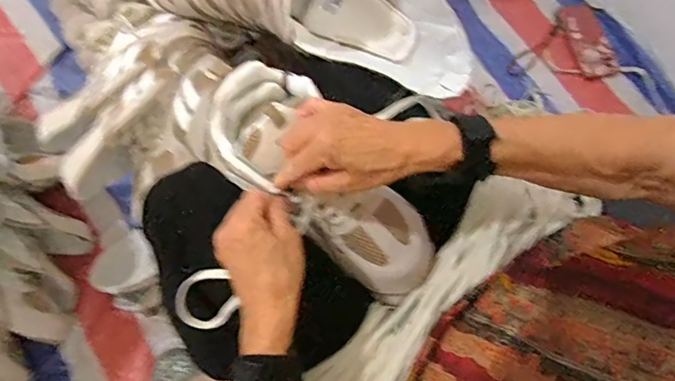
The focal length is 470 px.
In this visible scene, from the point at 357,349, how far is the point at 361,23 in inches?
15.01

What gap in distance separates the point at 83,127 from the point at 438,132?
43.0 cm

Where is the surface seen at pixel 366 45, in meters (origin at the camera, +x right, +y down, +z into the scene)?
(0.035, -0.176, 0.579)

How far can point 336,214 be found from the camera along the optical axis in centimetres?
43.6

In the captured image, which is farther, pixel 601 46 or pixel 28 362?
pixel 601 46

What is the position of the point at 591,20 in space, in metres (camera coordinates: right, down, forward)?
(0.492, -0.330, 0.922)

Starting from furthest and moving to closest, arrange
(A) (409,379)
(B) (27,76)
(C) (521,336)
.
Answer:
(B) (27,76) → (A) (409,379) → (C) (521,336)

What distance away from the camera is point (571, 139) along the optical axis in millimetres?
358

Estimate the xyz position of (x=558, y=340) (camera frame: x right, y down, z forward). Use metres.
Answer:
(0.145, 0.099, 0.313)

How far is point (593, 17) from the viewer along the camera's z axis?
921 mm

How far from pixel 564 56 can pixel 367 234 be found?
68.6 centimetres

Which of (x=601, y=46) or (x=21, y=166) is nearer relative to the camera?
(x=21, y=166)

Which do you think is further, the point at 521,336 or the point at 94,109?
the point at 94,109

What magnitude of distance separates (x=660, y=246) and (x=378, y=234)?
0.216 meters

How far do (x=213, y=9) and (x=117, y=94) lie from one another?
0.155m

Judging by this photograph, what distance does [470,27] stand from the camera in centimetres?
91.0

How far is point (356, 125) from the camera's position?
377 mm

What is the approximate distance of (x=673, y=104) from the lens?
0.883 metres

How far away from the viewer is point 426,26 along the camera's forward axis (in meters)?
0.593

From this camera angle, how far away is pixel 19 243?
26.19 inches

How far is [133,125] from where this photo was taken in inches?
21.61

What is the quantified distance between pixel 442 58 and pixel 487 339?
371mm

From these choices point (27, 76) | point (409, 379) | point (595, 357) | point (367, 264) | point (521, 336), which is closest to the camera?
point (595, 357)
